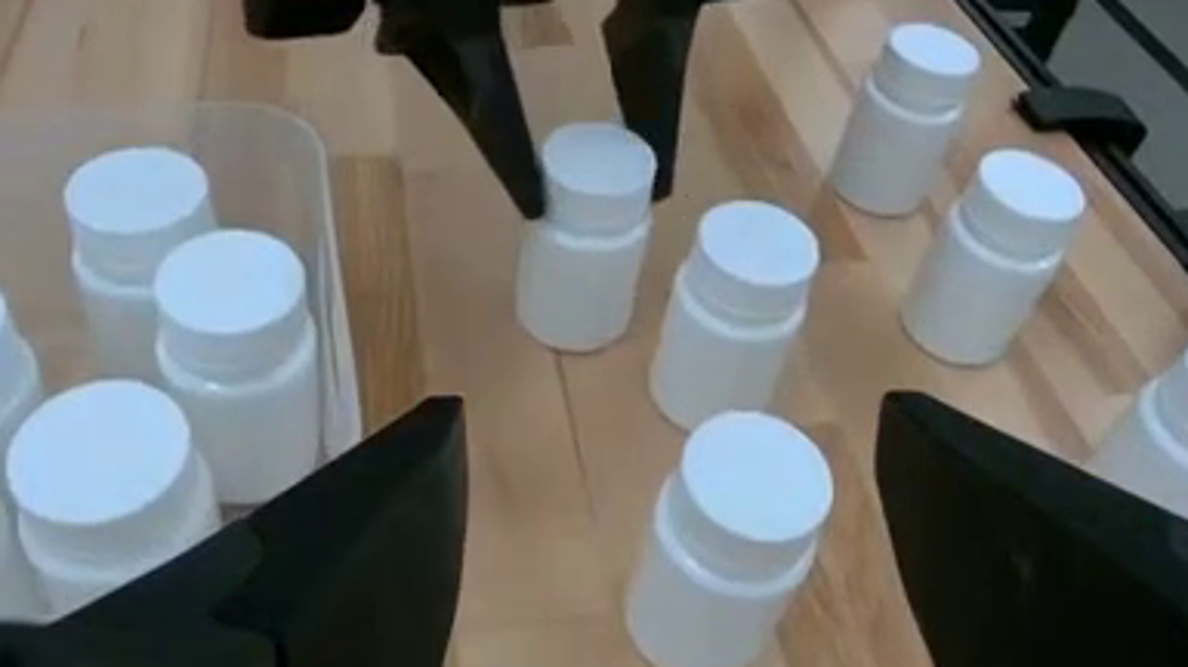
The physical width of the bottle cap located at (137, 189) comes out to 3.4 centimeters.
Looking through the camera, the bottle cap located at (137, 189) is about 26.2 centimeters away.
